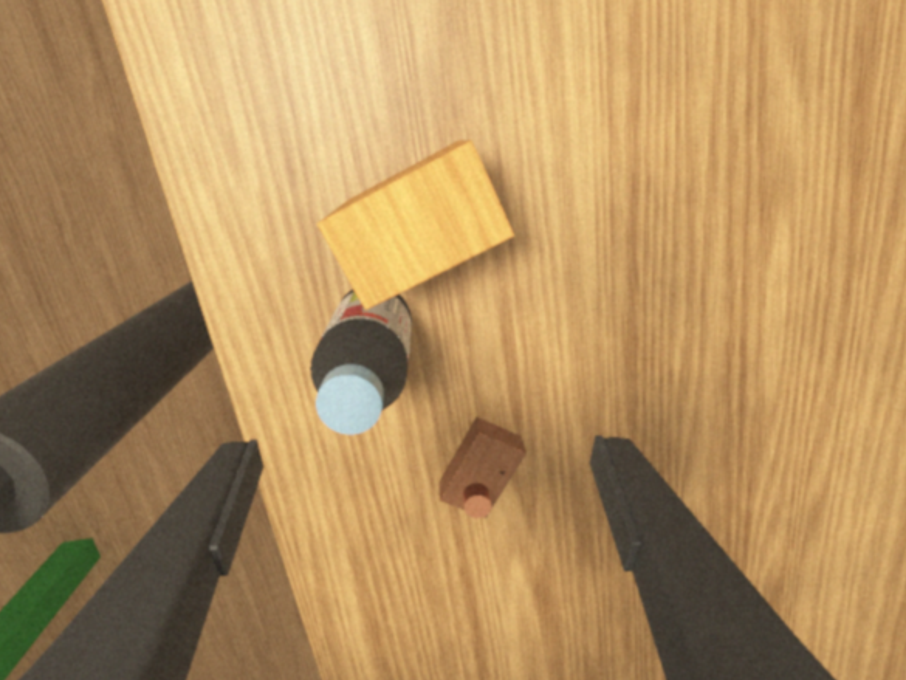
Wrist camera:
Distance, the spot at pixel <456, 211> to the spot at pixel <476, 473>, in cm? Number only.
20.8
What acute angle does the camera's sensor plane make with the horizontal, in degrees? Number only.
19
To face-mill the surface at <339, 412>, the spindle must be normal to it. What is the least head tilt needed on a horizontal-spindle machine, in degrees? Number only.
90
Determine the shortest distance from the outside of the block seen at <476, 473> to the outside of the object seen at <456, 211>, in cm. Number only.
12.8
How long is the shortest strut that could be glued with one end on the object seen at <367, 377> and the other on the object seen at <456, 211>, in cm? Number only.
1.4
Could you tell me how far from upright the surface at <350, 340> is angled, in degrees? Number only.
25
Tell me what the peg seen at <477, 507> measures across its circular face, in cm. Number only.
1.9
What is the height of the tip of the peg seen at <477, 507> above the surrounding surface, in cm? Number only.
1.6
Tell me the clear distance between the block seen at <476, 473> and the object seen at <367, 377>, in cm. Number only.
7.6
